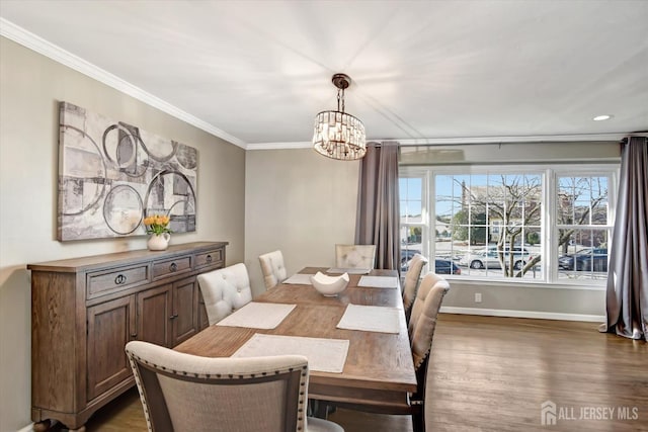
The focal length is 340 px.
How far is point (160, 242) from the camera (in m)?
2.773
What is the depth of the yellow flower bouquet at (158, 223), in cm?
281.8
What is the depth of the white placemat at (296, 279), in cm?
284.0
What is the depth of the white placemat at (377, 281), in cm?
279.5
